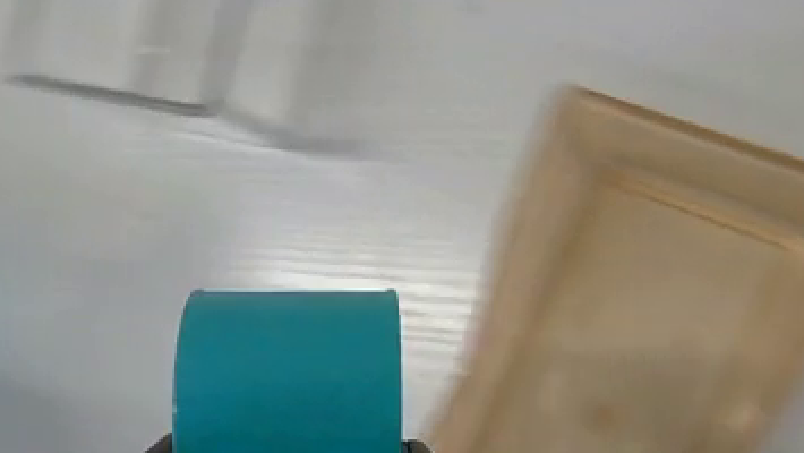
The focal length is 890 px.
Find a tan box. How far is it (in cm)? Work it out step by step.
Location: (671, 352)
Edge pixels: (492, 268), (780, 412)
Size in pixels = sqrt((780 - 492)^2 + (412 - 268)^2) = 322 px
Real size: about 9.7 cm
Depth = focal length * real size / size in pixels = 890 * 9.7 / 322 = 26.8 cm
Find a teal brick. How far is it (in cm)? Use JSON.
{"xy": [286, 402], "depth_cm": 12.2}
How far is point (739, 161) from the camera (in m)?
0.216
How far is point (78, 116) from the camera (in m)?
0.354
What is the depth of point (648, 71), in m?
0.277
